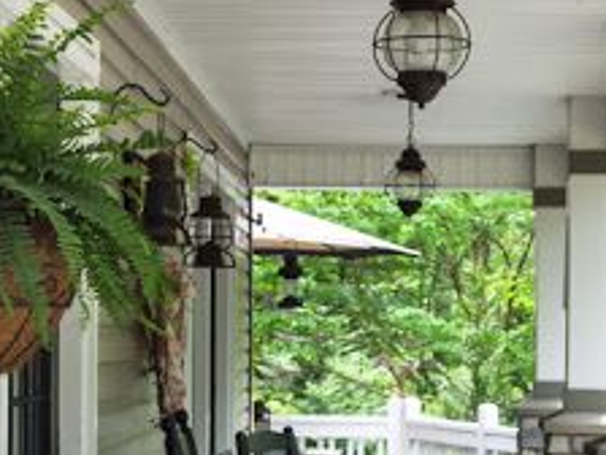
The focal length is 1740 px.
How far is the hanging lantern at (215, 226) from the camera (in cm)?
777.5
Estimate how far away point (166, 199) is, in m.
5.238
